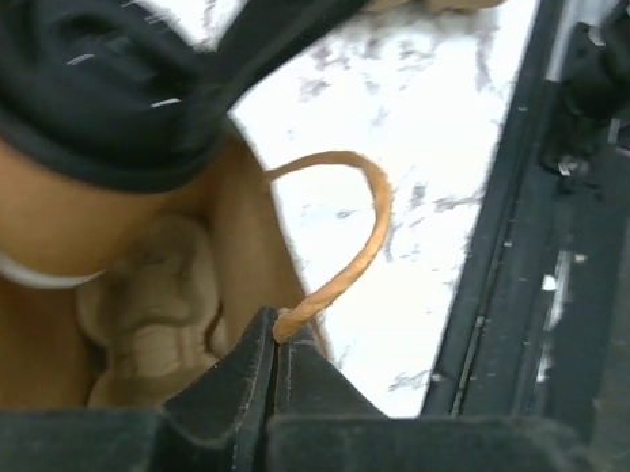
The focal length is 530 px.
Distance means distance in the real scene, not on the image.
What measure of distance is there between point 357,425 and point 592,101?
61.0 centimetres

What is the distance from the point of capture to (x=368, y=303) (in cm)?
47.9

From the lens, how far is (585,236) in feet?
1.772

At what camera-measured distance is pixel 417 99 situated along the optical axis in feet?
1.824

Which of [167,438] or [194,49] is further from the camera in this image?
[194,49]

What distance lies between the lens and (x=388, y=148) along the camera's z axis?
532 mm

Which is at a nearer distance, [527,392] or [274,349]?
[274,349]

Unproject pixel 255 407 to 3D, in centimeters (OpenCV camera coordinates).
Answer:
(-0.9, 2.6, 8.0)

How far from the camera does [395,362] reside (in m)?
0.467

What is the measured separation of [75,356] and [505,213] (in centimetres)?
41.0

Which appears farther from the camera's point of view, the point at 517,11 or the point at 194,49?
the point at 517,11

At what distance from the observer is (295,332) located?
0.121m

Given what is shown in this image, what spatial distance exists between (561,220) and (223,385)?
1.727 ft

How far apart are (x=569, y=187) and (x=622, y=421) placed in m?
0.232

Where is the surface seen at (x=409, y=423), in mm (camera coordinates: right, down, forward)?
(6, 12, 33)

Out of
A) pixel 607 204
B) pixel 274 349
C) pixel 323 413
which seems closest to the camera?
pixel 323 413

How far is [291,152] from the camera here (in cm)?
51.1

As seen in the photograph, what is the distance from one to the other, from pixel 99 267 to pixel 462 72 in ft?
1.549

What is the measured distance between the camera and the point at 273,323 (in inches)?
5.10

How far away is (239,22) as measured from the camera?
0.125 meters

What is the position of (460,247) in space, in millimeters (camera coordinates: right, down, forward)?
(140, 11, 513)

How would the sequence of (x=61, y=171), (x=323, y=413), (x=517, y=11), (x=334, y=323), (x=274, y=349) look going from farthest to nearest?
(x=517, y=11), (x=334, y=323), (x=61, y=171), (x=274, y=349), (x=323, y=413)

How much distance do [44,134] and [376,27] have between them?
488mm
